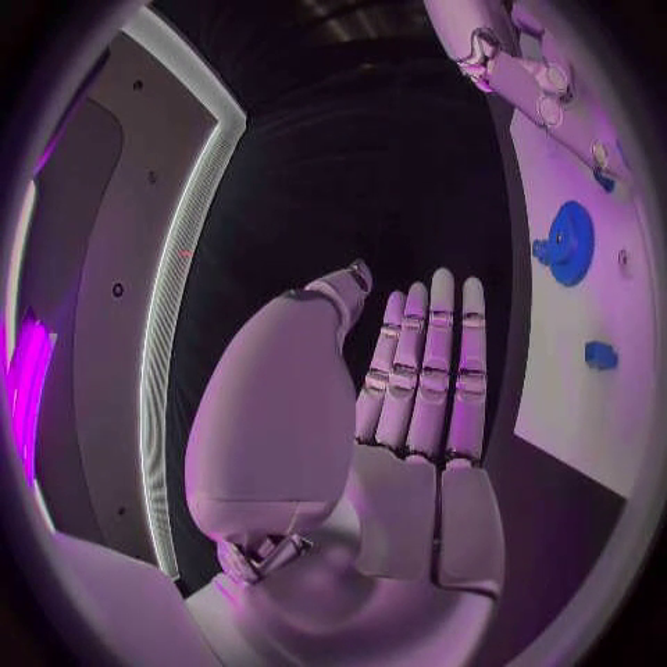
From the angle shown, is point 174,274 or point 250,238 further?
point 174,274

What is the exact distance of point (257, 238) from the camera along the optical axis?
729 millimetres

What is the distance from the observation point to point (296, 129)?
786 mm

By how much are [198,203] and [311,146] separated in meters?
0.96

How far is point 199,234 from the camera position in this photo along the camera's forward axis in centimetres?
109.9

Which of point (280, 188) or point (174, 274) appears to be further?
point (174, 274)

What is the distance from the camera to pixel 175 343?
1.05m

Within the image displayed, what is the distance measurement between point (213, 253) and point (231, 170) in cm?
58.2

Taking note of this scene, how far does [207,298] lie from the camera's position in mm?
865

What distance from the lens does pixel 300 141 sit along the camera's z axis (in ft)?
2.46

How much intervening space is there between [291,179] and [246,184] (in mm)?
387

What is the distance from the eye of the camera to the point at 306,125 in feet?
2.50

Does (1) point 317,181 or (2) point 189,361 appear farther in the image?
(2) point 189,361

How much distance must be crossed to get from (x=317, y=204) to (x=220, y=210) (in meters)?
0.79

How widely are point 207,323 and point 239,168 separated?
841 mm

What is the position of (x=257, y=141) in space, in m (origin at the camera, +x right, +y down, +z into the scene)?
(-0.530, -1.031, 0.944)

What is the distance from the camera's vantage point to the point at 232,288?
0.76 meters

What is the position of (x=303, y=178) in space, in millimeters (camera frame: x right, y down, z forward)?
(-137, -510, 671)

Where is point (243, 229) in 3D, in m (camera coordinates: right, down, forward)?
(-0.447, -0.397, 0.791)

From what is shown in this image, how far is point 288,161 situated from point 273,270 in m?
0.47

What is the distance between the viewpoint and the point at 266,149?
869 mm
